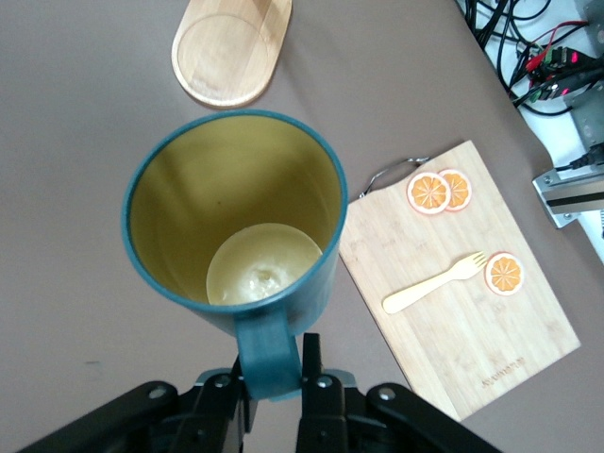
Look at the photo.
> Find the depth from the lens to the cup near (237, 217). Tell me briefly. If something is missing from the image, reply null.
0.201 m or so.
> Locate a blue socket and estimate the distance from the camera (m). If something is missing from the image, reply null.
null
